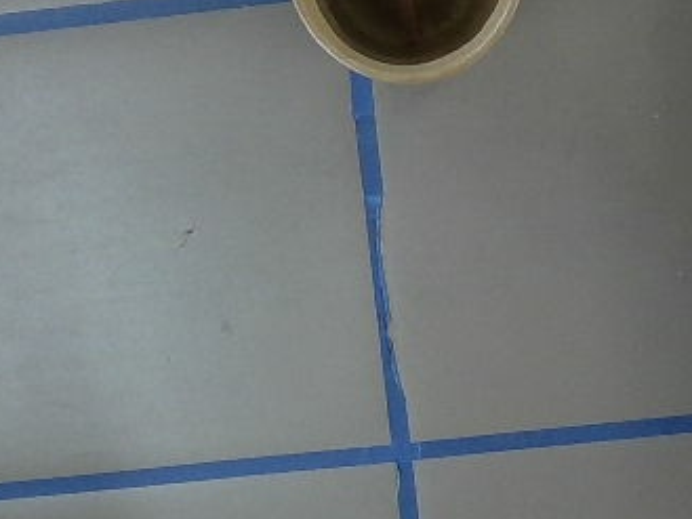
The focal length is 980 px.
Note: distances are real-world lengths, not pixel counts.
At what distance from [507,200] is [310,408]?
0.489ft

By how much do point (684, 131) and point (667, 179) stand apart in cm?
2.5

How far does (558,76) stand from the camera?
1.509 ft

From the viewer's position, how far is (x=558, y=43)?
0.456m

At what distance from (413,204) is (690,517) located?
22.6 centimetres

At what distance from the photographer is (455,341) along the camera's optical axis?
0.498 metres

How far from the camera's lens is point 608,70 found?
45.7 centimetres

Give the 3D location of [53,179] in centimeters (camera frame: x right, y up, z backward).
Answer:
(-14.4, 4.0, -48.9)

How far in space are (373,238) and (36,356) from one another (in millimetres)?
185

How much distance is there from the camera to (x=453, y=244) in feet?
1.591

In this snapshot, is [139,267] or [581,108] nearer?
[581,108]

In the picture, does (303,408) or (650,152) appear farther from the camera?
(303,408)

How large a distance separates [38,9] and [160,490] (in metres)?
0.254

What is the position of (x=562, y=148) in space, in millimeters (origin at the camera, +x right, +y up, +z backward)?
(105, 54, -469)

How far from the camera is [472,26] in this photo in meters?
0.380

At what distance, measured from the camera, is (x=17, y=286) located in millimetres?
505

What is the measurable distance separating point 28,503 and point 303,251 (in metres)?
0.206

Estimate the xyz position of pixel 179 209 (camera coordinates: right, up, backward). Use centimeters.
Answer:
(-8.2, 2.5, -48.9)

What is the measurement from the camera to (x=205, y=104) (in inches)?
18.67

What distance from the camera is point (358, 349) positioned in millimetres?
503

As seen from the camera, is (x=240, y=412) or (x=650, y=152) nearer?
(x=650, y=152)
